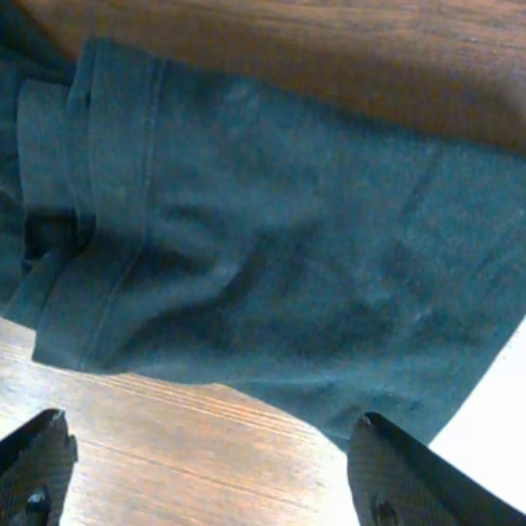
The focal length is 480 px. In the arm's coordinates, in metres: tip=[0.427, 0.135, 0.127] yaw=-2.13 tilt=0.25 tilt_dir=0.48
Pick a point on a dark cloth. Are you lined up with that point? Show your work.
Dark cloth: pixel (273, 247)
Where the gripper would land: (268, 270)
Error right in the image ≈ 0.002 m
Error up in the image ≈ 0.010 m
Image right, in the arm's axes = (cos(yaw), sin(yaw)) = (cos(-2.13), sin(-2.13)) = (-0.531, -0.848)
Image up, in the arm's axes = (-sin(yaw), cos(yaw)) = (0.848, -0.531)
Move = error right · image right + error up · image up = 0.002 · (-0.531, -0.848) + 0.010 · (0.848, -0.531) = (0.007, -0.007) m
New position = tip + move = (0.427, 0.135) + (0.007, -0.007) = (0.434, 0.128) m
Length of the move = √(0.007² + (-0.007)²) = 0.010 m
Lined up (within 0.02 m)? 0.010 < 0.02, so yes
